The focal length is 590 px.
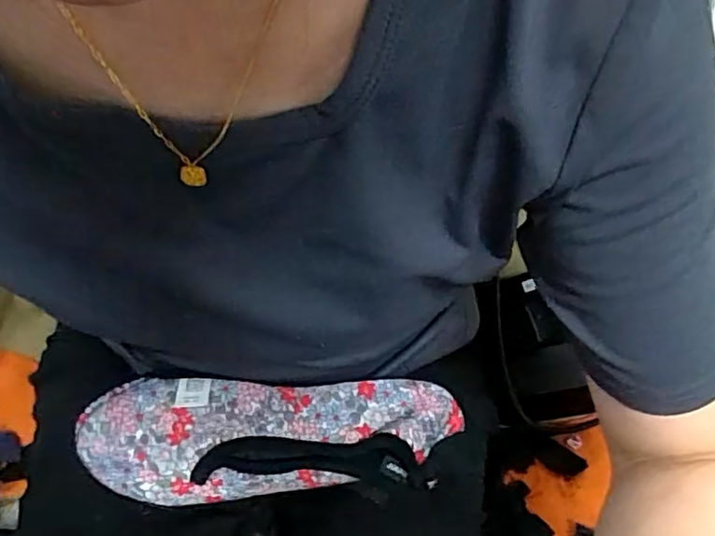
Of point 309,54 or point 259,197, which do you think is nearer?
point 309,54

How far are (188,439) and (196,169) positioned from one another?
0.196 m

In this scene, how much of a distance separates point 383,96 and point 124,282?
0.150 m

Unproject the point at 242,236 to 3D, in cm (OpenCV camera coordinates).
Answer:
(-5.3, -1.4, 27.2)

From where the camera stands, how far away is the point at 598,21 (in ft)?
0.637

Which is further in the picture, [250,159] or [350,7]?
[250,159]

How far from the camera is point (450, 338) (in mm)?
482

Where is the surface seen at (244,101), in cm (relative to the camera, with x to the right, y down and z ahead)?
(-4.3, -6.4, 22.6)

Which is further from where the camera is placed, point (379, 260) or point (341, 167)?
point (379, 260)

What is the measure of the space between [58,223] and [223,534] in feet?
0.988

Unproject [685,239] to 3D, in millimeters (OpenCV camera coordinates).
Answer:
(132, -11, 236)

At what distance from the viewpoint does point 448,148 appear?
23.8 cm

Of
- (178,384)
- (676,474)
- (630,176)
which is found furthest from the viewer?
(178,384)

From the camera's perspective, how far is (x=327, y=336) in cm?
32.6

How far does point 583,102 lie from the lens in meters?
0.204

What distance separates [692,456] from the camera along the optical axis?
0.918 feet

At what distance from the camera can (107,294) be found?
10.98 inches

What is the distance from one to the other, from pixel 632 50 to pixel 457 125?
65mm

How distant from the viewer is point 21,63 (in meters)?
0.216

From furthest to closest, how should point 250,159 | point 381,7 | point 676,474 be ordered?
point 676,474 → point 250,159 → point 381,7

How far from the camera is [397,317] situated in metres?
0.321

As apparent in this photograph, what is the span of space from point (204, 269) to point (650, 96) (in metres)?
0.201

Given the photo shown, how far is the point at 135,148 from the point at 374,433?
231 mm
